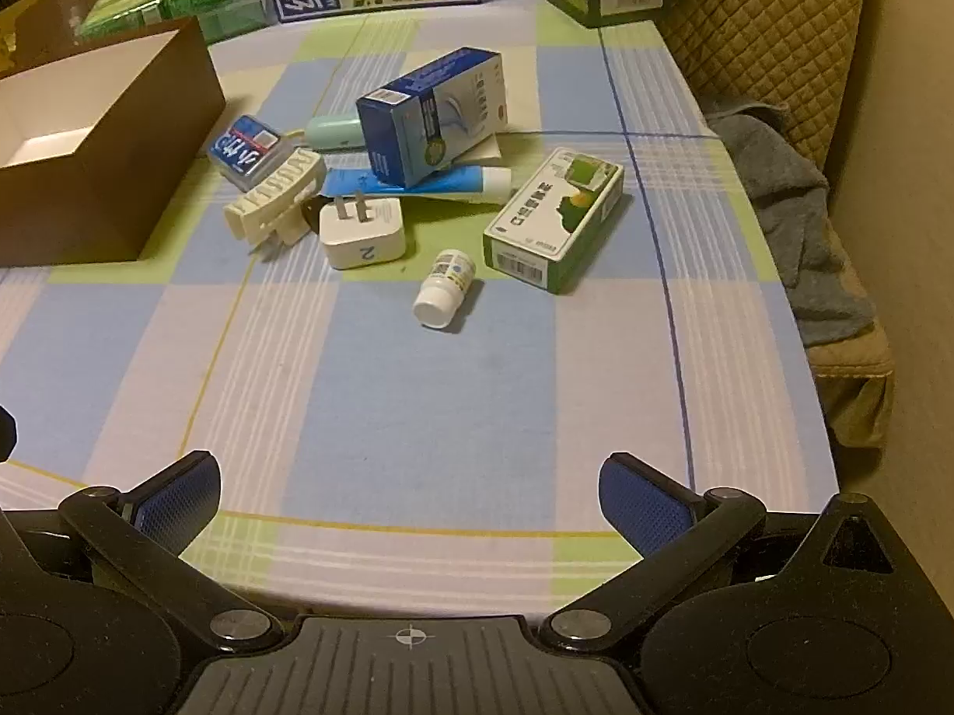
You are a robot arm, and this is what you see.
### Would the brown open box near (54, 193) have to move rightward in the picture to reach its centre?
Yes

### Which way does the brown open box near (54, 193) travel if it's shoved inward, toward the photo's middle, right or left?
Right

